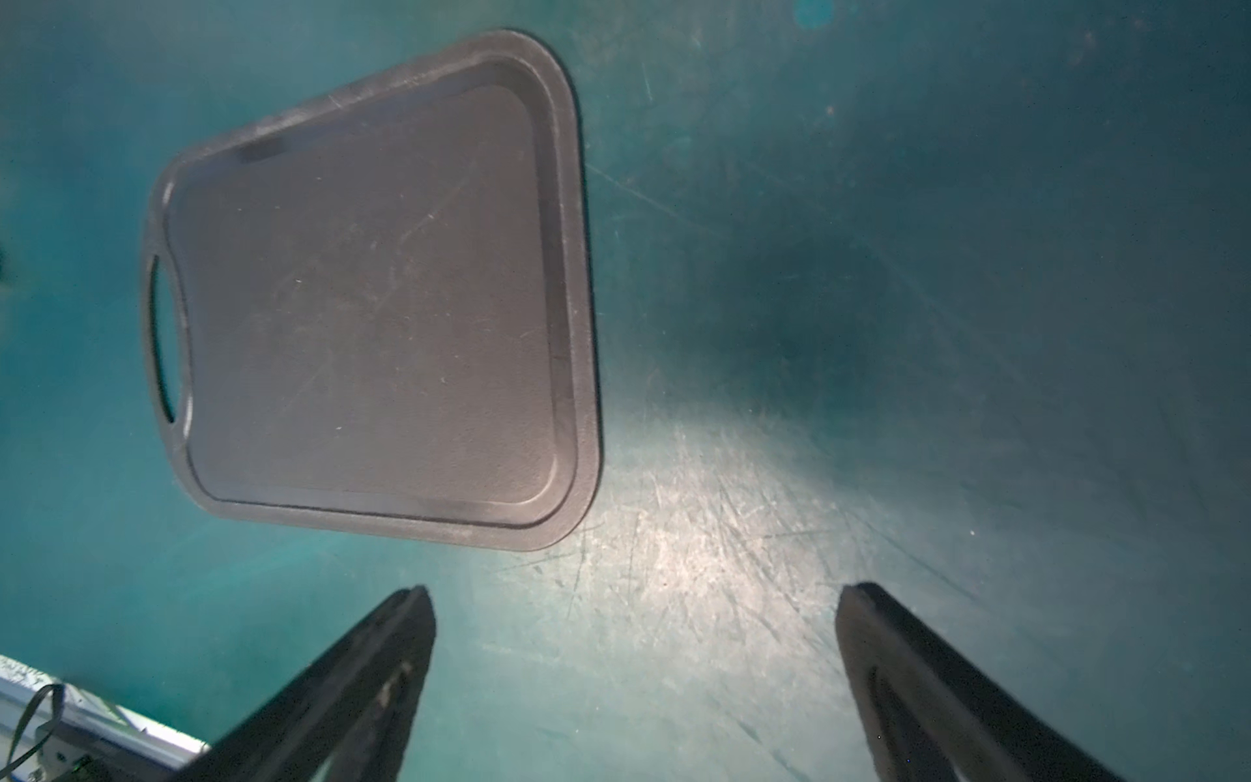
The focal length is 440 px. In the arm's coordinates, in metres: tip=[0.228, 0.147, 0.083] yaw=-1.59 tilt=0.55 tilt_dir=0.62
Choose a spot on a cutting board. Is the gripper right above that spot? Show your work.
Cutting board: at (371, 292)
Spot straight below the gripper: (708, 515)
Gap right in the image ≈ -0.167 m
Gap up in the image ≈ 0.086 m
Image right, in the arm's axes = (cos(yaw), sin(yaw)) = (cos(-1.59), sin(-1.59)) = (-0.019, -1.000)
Image up, in the arm's axes = (-sin(yaw), cos(yaw)) = (1.000, -0.019)
Move = gap right * image right + gap up * image up = -0.167 * (-0.019, -1.000) + 0.086 * (1.000, -0.019) = (0.089, 0.165) m
New position = tip + move = (0.228, 0.147) + (0.089, 0.165) = (0.317, 0.312) m
Length of the move = sqrt(0.089^2 + 0.165^2) = 0.187 m
Lined up (within 0.02 m)? 0.187 >= 0.02, so no
